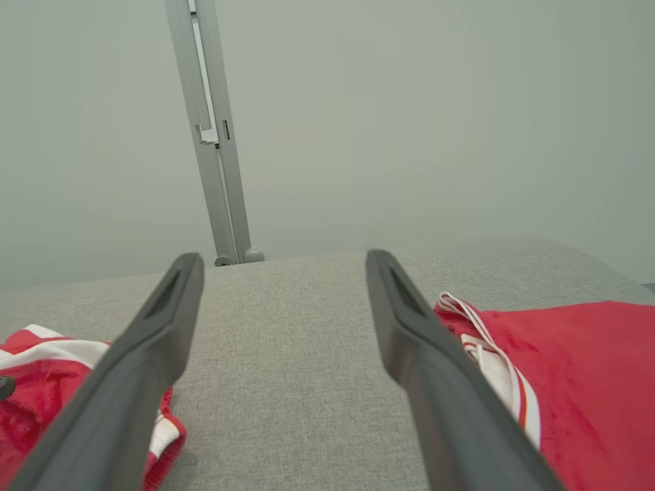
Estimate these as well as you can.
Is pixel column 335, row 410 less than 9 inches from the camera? Nope.
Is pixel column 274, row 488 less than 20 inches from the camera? Yep.
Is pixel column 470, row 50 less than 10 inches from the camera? Nope.
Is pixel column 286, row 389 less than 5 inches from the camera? Nope.
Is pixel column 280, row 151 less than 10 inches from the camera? Nope.
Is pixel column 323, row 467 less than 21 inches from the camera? Yep.
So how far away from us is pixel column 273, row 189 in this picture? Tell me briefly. It's roughly 25.3 inches from the lens.
